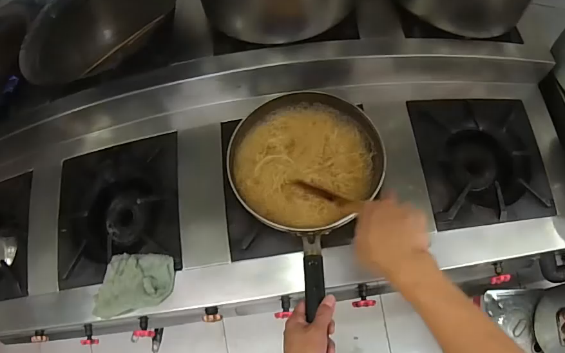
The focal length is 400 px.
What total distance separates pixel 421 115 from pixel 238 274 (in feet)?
1.67

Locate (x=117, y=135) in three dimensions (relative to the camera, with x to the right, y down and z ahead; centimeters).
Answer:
(-39.6, -11.3, 89.2)

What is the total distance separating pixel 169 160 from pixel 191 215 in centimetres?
14.0

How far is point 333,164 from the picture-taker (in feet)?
2.44

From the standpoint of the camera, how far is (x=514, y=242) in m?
0.70

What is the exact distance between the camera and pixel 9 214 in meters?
0.86

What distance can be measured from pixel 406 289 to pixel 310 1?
23.50 inches

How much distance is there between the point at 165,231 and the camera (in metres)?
0.77

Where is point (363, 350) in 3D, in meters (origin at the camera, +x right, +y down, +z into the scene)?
(0.280, 0.623, 1.303)

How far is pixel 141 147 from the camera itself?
85.6cm

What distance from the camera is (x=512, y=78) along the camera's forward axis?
2.735ft

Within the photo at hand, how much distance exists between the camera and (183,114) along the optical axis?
0.95 meters

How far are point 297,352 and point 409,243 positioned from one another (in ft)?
0.71

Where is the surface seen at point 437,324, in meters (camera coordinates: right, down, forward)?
(0.155, 0.148, 0.358)

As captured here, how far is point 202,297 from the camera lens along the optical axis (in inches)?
28.84

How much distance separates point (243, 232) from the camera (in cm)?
73.9
